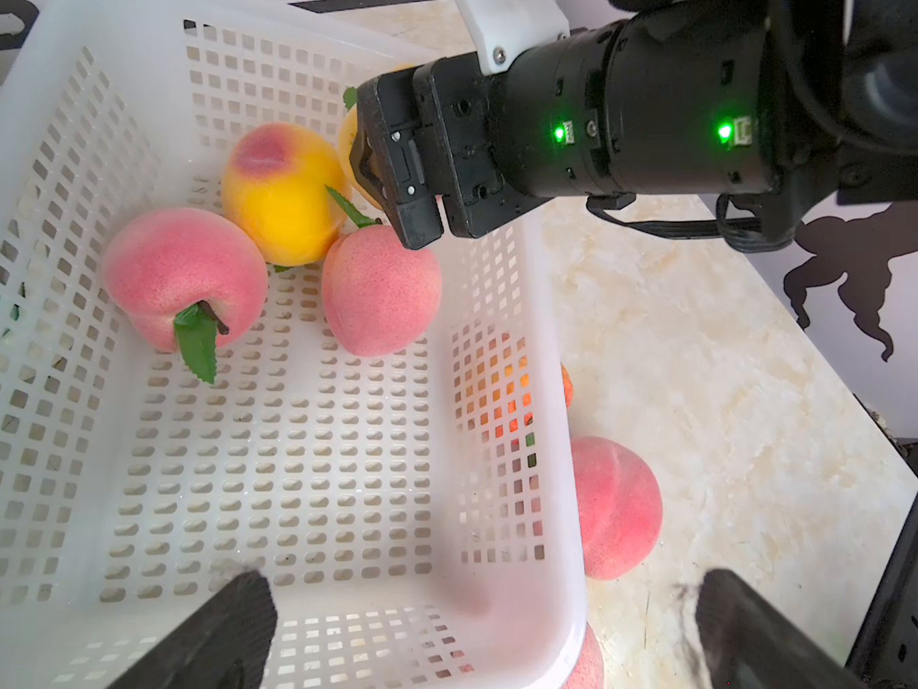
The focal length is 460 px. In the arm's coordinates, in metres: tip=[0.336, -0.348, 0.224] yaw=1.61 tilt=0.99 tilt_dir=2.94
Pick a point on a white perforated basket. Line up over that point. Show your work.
White perforated basket: pixel (48, 488)
Where the gripper would land: (361, 597)
Offset right in the picture ≈ -0.148 m
Offset up in the picture ≈ 0.042 m
Picture right, in the arm's axes = (cos(yaw), sin(yaw)) = (cos(1.61), sin(1.61)) = (-0.039, 0.999)
Picture up, in the arm's axes = (-sin(yaw), cos(yaw)) = (-0.999, -0.039)
Move = offset right · picture right + offset up · picture up = -0.148 · (-0.039, 0.999) + 0.042 · (-0.999, -0.039) = (-0.036, -0.149) m
Goal = tip + move = (0.336, -0.348) + (-0.036, -0.149) = (0.300, -0.497) m
Length of the move = √((-0.036)² + (-0.149)²) = 0.153 m
Lined up already (within 0.02 m)? 0.153 ≥ 0.02, so no
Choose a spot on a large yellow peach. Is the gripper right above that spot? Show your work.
Large yellow peach: pixel (281, 169)
Where the gripper would land: (361, 597)
Offset right in the picture ≈ -0.079 m
Offset up in the picture ≈ 0.206 m
Picture right, in the arm's axes = (cos(yaw), sin(yaw)) = (cos(1.61), sin(1.61)) = (-0.039, 0.999)
Picture up, in the arm's axes = (-sin(yaw), cos(yaw)) = (-0.999, -0.039)
Move = offset right · picture right + offset up · picture up = -0.079 · (-0.039, 0.999) + 0.206 · (-0.999, -0.039) = (-0.203, -0.087) m
Goal = tip + move = (0.336, -0.348) + (-0.203, -0.087) = (0.133, -0.435) m
Length of the move = √((-0.203)² + (-0.087)²) = 0.221 m
Lined up (within 0.02 m)? 0.221 ≥ 0.02, so no
